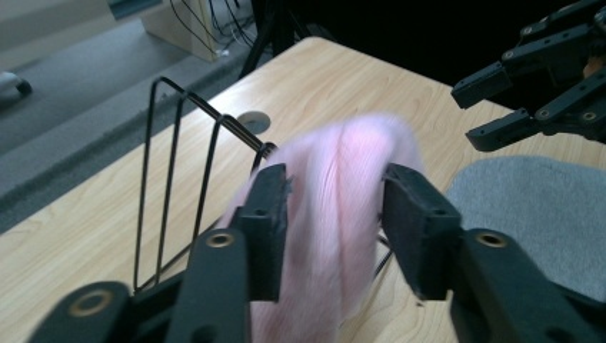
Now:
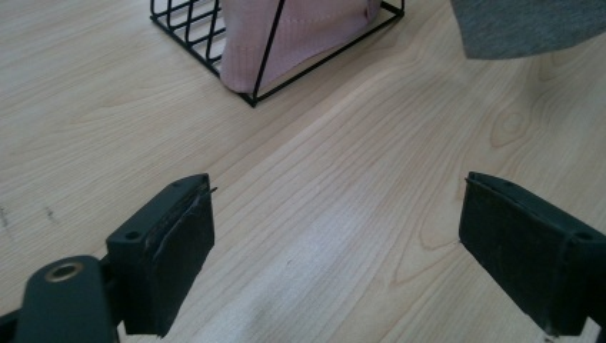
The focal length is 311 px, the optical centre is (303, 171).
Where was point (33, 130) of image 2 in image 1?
out of view
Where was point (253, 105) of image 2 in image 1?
out of view
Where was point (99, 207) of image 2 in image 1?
out of view
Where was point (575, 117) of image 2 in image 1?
out of view
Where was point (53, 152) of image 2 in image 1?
out of view
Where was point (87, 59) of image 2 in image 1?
out of view
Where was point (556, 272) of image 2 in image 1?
on the gripper
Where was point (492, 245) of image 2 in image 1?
on the gripper
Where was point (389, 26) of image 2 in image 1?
[384, 268]
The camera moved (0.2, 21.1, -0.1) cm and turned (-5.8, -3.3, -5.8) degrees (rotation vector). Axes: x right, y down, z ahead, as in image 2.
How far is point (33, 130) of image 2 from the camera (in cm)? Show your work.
Match in image 1: out of view, so can't triangulate
Depth by eye ~ 21.8 cm
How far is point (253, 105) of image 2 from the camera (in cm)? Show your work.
Match in image 1: out of view, so can't triangulate
Depth by eye ~ 23.3 cm
